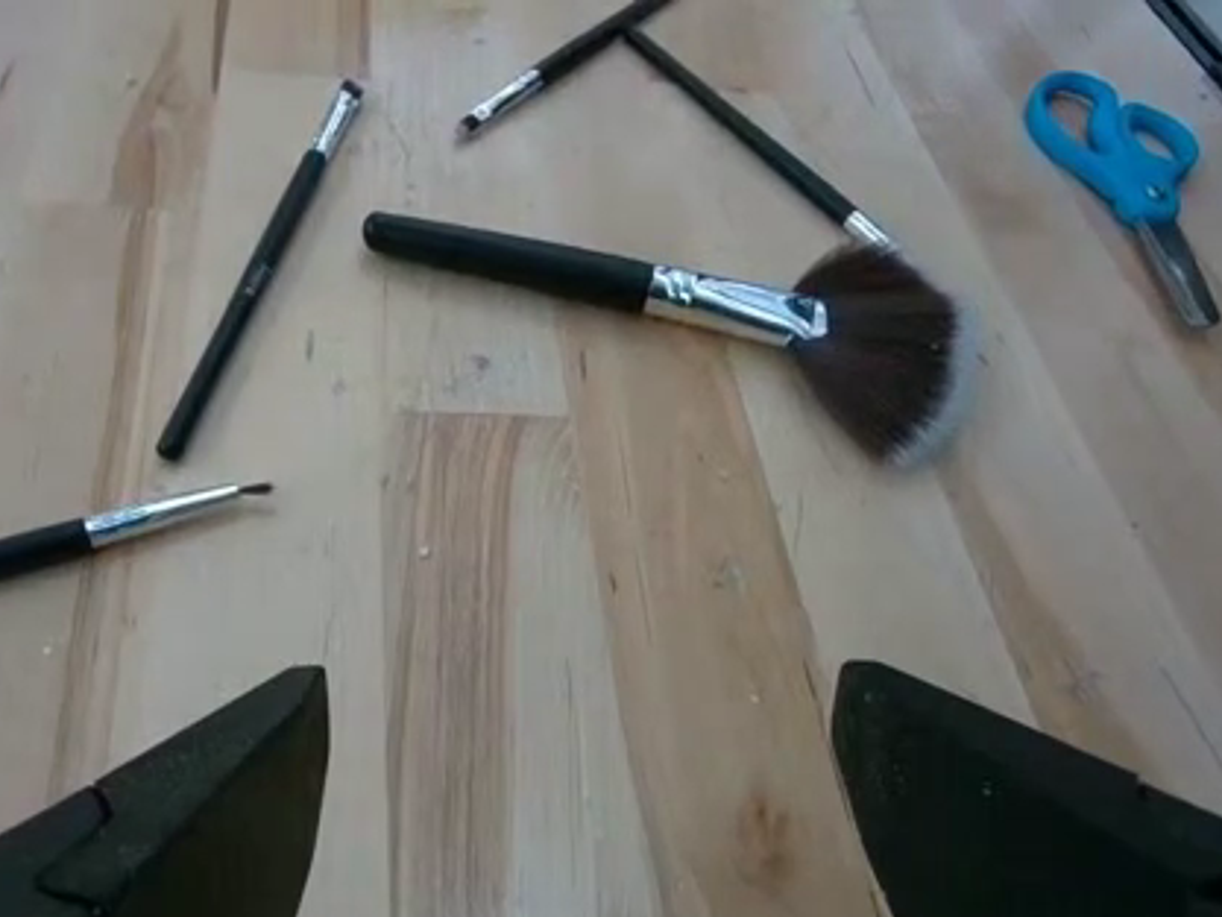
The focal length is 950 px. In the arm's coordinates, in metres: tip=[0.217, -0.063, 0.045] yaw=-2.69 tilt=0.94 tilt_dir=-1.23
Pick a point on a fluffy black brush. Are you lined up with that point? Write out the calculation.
Fluffy black brush: pixel (877, 335)
Spot straight below the gripper: (508, 845)
Error right in the picture ≈ 0.088 m
Error up in the picture ≈ 0.120 m
Picture right, in the arm's axes = (cos(yaw), sin(yaw)) = (cos(-2.69), sin(-2.69)) = (-0.900, -0.436)
Picture up, in the arm's axes = (-sin(yaw), cos(yaw)) = (0.436, -0.900)
Move = error right × picture right + error up × picture up = 0.088 × (-0.900, -0.436) + 0.120 × (0.436, -0.900) = (-0.027, -0.146) m
Target = tip + move = (0.217, -0.063) + (-0.027, -0.146) = (0.190, -0.209) m
Length of the move = √((-0.027)² + (-0.146)²) = 0.148 m
Lined up (within 0.02 m)? 0.148 ≥ 0.02, so no
